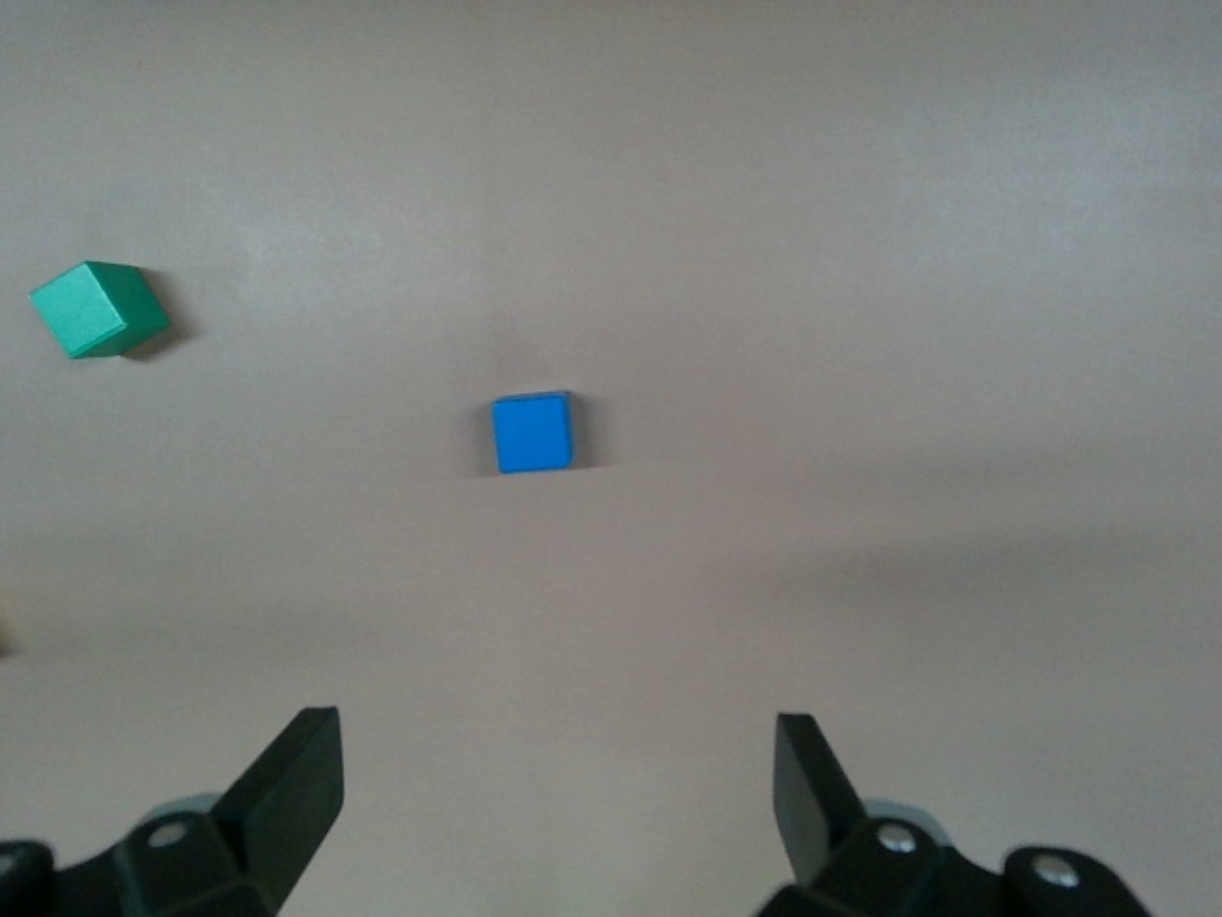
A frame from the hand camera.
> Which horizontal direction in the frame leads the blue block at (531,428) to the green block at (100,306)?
Left.
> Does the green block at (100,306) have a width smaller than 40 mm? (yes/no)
No.
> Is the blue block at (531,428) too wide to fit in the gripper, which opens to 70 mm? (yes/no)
No.
